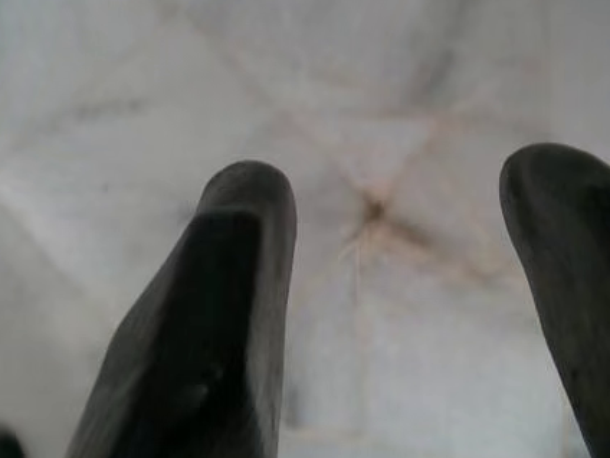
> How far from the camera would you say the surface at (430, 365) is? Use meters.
0.665 m
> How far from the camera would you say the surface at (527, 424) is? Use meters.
0.656 m
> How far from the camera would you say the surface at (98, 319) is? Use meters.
0.674 m
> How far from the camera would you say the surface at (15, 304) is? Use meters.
0.678 m
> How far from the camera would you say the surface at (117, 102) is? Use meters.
0.714 m
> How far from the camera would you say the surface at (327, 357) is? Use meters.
0.665 m
